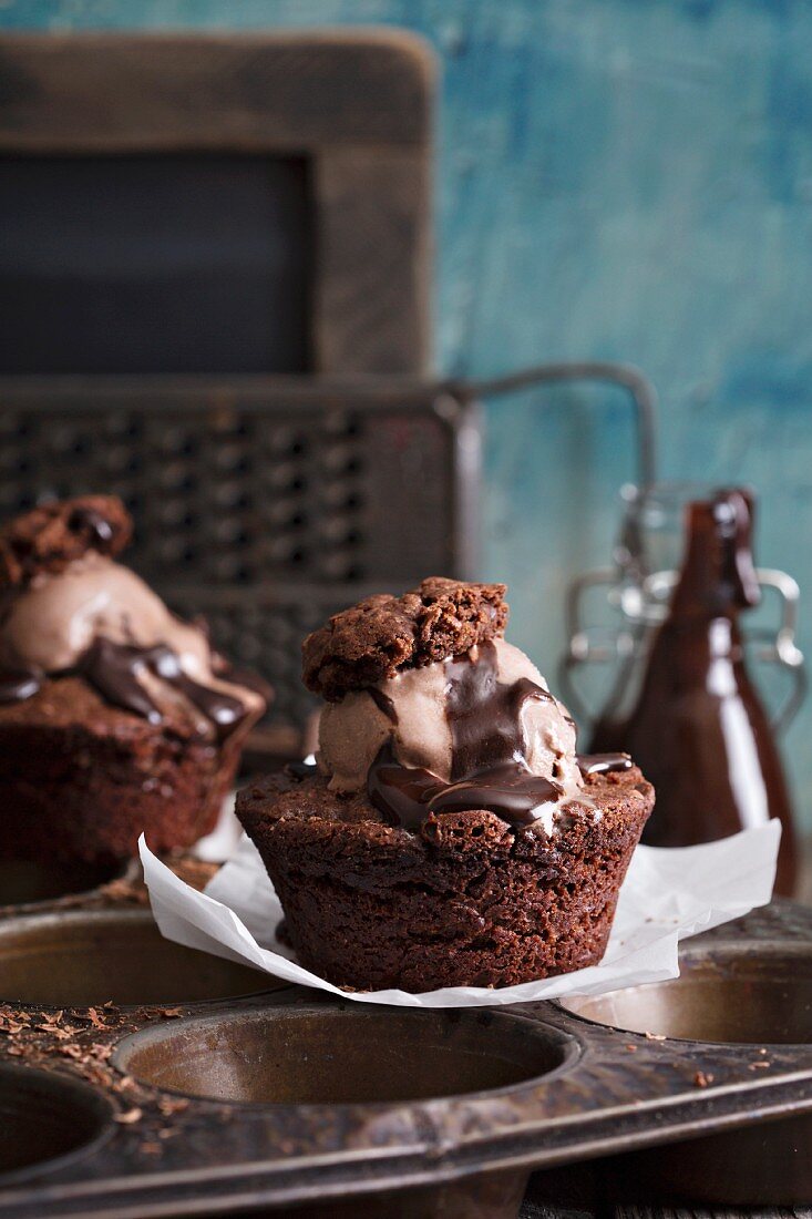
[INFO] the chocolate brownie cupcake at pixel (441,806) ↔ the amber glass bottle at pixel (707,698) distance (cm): 13.6
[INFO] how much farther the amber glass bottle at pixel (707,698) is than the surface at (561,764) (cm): 10.6
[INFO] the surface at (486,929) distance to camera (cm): 35.4
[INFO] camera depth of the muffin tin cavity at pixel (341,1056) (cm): 34.7
